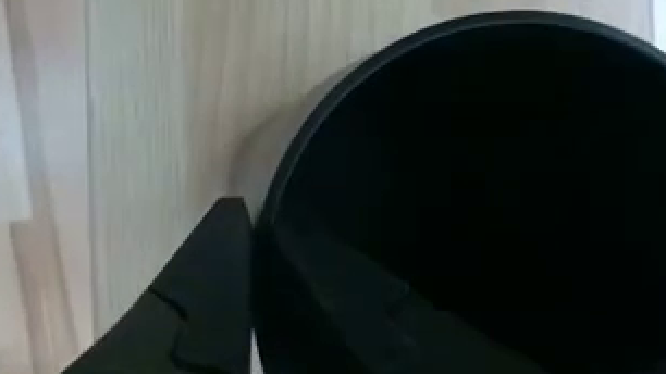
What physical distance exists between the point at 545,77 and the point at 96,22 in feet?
0.479

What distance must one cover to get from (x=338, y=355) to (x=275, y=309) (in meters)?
0.022

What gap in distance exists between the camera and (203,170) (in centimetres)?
23.0

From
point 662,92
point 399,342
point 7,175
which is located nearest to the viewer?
point 399,342

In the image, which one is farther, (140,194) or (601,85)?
(140,194)

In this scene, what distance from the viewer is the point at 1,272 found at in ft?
1.161

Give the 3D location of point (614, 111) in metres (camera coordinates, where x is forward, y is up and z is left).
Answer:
(0.126, 0.013, -0.046)

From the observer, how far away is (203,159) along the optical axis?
9.06 inches

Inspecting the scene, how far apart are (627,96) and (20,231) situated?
0.316m

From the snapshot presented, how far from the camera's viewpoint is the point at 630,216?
0.443ft

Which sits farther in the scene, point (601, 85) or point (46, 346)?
point (46, 346)

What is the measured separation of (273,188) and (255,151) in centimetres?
13.7

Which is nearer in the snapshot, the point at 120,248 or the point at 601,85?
the point at 601,85

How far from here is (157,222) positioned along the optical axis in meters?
0.228

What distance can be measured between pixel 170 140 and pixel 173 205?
2.1 centimetres

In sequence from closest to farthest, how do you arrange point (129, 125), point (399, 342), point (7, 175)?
point (399, 342) → point (129, 125) → point (7, 175)

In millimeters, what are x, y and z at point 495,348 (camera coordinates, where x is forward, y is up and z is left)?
(70, -15, -14)

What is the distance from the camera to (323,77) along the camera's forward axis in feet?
0.779

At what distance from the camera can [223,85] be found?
23.0cm

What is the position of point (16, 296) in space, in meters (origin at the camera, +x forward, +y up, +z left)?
(0.357, -0.059, 0.166)

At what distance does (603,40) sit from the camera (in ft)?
0.360

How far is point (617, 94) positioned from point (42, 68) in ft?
0.992

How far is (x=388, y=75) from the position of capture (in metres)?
0.113
